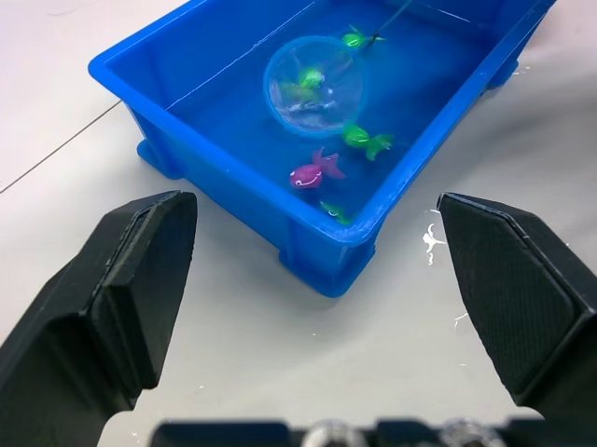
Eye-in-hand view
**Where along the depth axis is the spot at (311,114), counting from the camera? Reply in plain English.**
Depth: 0.259 metres.

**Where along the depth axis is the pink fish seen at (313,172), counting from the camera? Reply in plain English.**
Depth: 0.237 metres.

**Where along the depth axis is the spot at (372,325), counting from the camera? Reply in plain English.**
Depth: 0.211 metres.

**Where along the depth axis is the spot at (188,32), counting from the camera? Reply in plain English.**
Depth: 0.242 metres.

